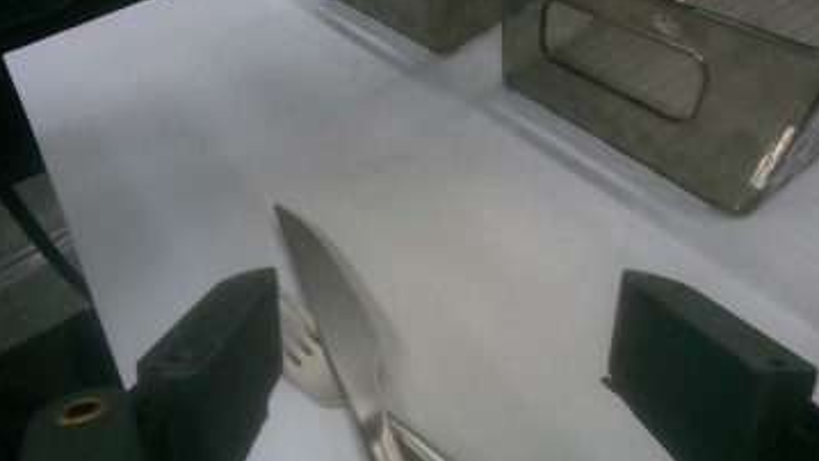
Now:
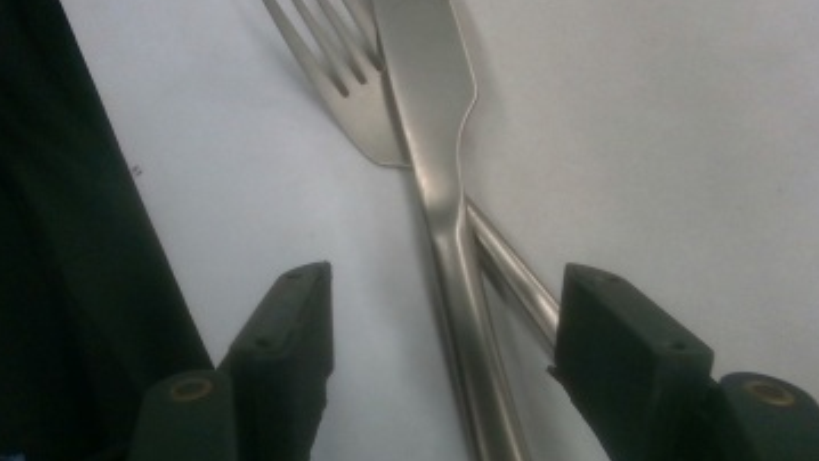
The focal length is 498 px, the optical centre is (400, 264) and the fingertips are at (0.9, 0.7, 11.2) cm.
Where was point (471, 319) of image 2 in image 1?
out of view
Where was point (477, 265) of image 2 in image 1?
[404, 458]
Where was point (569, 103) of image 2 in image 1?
[450, 338]
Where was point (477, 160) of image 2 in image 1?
[395, 389]
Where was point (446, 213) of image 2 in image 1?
[374, 426]
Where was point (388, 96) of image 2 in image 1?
[328, 359]
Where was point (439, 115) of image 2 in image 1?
[361, 362]
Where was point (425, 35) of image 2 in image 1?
[345, 316]
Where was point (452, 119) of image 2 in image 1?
[370, 362]
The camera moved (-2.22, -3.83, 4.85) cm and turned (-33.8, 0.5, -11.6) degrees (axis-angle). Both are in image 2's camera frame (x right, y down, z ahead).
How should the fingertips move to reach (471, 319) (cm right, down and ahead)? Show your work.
Match in image 1: out of view, so can't triangulate
Depth by eye ≈ 12.6 cm
Right of the camera = (x − centre x) × depth ÷ focal length = (471 − 400) × 12.6 ÷ 498 = 1.8 cm
Down from the camera = (y − centre y) × depth ÷ focal length = (319 − 264) × 12.6 ÷ 498 = 1.4 cm
Offset = (right, down, depth) − fingertips = (1.8, 1.4, 12.6) − (0.9, 0.7, 11.2) = (0.9, 0.7, 1.4) cm
Would closing now pinch that exact spot? maybe
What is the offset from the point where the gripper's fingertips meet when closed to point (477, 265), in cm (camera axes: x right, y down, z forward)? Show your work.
Match in image 1: (404, 458)
Lens distortion: small
Corrected for the turn = (404, 458) rotated by (33.8, -0.5, 11.6) degrees = (392, 152)
Disparity in y = 152 − 265 = -113 px
Pixels from centre = 152 − 264 = -112 px
Depth = (focal length × move down − pixels from centre × move ahead) ÷ disparity = (498 × (-3.83) − (-112) × 4.85) ÷ (-113) = (-1907.34 − (-543.2)) ÷ (-113) = -1364.14 ÷ (-113) = 12.1 cm
Right of the camera = (x − centre x) × depth ÷ focal length = (477 − 400) × 12.1 ÷ 498 = 1.9 cm
Down from the camera = (y − centre y) × depth ÷ focal length = (265 − 264) × 12.1 ÷ 498 = 0.0 cm
Offset = (right, down, depth) − fingertips = (1.9, 0.0, 12.1) − (0.9, 0.7, 11.2) = (1.0, -0.7, 0.9) cm
Would closing now pinch that exact spot? maybe
